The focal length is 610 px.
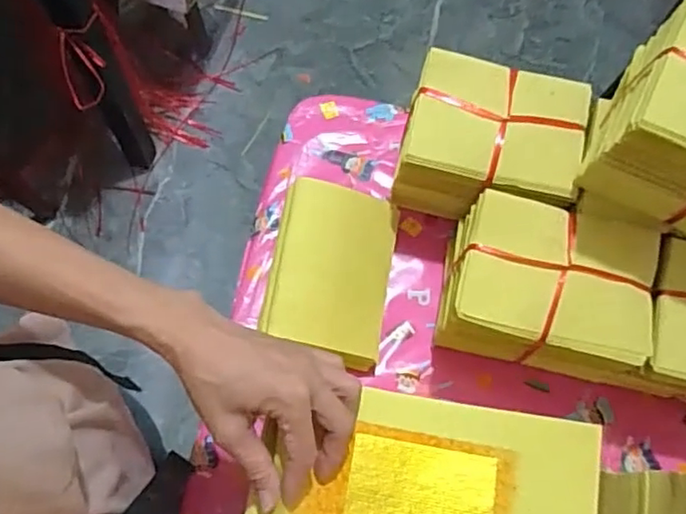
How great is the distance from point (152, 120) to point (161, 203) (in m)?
0.220

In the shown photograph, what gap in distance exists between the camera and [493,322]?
1.703 feet

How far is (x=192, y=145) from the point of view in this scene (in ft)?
4.937

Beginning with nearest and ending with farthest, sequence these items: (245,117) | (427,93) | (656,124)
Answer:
1. (656,124)
2. (427,93)
3. (245,117)

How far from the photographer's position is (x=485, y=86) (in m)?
0.582

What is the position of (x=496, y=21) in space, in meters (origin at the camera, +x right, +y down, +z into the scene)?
(0.404, -0.622, 1.634)

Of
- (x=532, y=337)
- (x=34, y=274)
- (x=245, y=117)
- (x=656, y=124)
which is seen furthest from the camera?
(x=245, y=117)

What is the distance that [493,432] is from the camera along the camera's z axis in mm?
442

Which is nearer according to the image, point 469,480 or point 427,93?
point 469,480

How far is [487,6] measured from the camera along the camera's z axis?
1645mm

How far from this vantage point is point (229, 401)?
0.379 meters

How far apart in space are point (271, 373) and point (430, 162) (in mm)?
268

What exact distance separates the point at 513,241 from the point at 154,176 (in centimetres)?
111.4

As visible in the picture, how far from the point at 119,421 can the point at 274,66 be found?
4.218 feet

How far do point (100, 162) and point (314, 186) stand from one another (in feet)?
3.396

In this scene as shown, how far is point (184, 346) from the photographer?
1.247 feet

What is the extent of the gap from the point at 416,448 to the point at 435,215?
297 millimetres

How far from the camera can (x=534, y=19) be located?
1638mm

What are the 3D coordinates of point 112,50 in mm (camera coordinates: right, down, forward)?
(-453, -405, 1192)

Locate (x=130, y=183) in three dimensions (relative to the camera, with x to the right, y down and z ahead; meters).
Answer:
(-0.513, -0.176, 1.468)

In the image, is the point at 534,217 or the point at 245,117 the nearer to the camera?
the point at 534,217

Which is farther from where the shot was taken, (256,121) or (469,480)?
(256,121)

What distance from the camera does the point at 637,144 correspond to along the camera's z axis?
0.452 meters
